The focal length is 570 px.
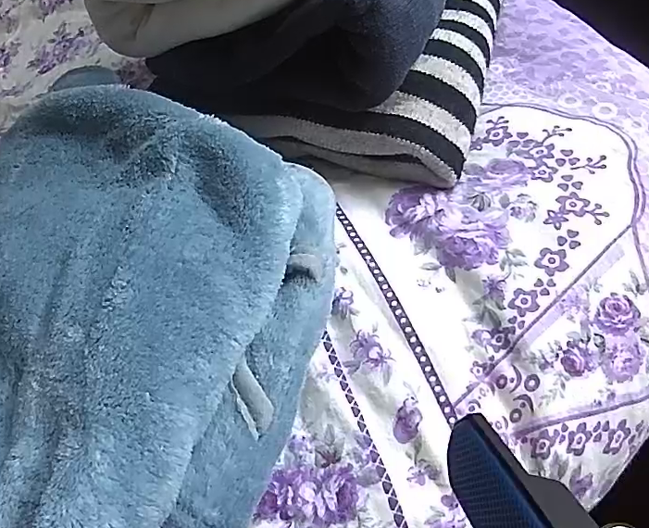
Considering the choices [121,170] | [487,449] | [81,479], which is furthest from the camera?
[121,170]

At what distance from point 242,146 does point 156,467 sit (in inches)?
4.68

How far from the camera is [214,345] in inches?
6.57

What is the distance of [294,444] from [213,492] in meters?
0.058

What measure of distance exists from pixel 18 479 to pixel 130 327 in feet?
0.190

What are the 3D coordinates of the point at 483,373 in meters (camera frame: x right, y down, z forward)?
(0.066, 0.044, 0.223)

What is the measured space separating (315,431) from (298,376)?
1.40 inches

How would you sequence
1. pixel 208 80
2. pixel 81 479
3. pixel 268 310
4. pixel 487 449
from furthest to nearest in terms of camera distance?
1. pixel 208 80
2. pixel 268 310
3. pixel 81 479
4. pixel 487 449

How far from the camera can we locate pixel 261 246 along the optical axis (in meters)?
0.188

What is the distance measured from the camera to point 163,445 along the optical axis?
14.7cm

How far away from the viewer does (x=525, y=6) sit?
0.369m

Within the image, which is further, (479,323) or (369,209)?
(369,209)

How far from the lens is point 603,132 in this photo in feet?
0.934

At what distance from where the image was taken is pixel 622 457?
8.29 inches

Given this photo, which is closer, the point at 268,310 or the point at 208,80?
the point at 268,310

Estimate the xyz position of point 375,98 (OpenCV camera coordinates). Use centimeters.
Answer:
(2.7, -8.2, 27.7)

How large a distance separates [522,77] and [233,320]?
0.851 feet

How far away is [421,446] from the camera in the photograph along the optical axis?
0.205 m

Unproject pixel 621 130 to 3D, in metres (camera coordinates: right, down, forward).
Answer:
(0.170, -0.073, 0.283)

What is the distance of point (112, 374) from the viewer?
0.153 meters

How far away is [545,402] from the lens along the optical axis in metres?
0.213

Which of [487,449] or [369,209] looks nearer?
[487,449]

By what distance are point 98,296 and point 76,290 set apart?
1.1 centimetres
